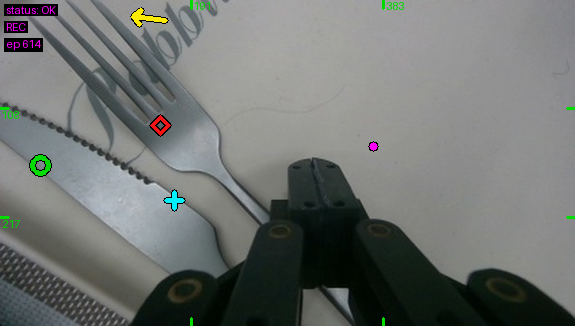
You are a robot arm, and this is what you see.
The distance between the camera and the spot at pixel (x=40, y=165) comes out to 101 mm.
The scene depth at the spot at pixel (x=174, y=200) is 107 mm.
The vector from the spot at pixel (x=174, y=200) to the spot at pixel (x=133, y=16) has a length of 72 mm.
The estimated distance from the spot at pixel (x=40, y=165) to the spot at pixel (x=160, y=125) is 42 mm.
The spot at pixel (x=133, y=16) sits 113 mm from the camera.
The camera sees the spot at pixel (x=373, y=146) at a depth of 122 mm.
